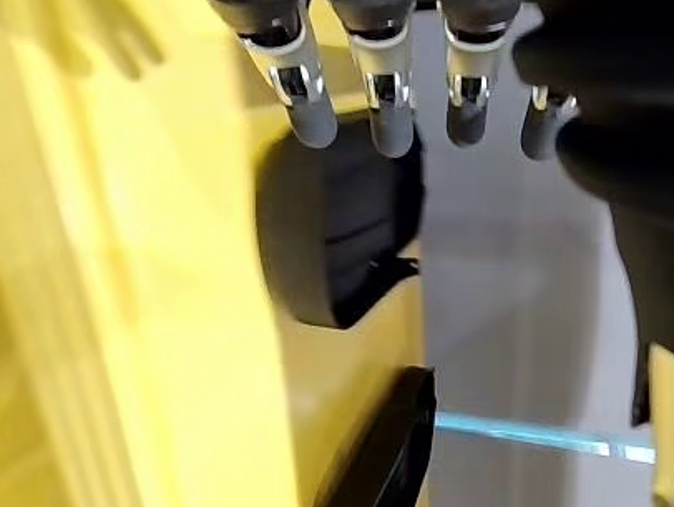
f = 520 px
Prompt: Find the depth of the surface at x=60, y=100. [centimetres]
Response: 20.9

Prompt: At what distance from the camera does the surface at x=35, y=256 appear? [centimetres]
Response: 21.7

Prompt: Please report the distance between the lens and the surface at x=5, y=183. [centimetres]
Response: 21.0

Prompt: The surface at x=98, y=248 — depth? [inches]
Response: 8.8

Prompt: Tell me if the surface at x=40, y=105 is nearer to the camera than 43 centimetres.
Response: Yes.

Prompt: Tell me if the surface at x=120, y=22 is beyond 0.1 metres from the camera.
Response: Yes.

